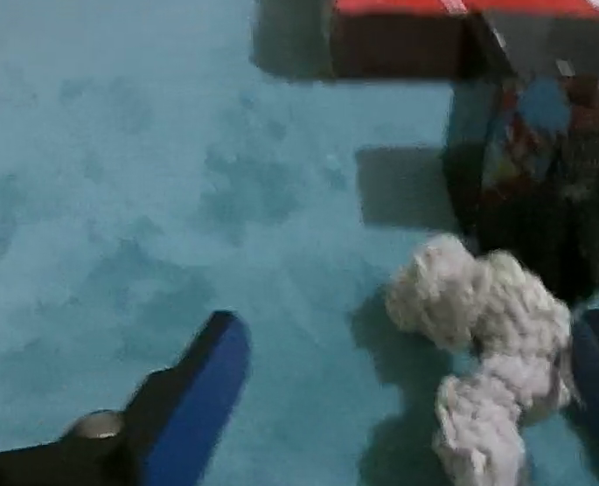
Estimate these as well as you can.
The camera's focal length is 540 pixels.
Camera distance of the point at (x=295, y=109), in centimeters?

22.2 cm.

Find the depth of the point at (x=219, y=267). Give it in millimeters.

165 mm.

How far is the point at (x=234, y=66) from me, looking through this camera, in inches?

9.9 in.

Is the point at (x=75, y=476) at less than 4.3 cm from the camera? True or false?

False.

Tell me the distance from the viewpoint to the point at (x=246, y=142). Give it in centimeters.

20.7 cm.

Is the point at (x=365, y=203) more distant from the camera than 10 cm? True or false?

True.

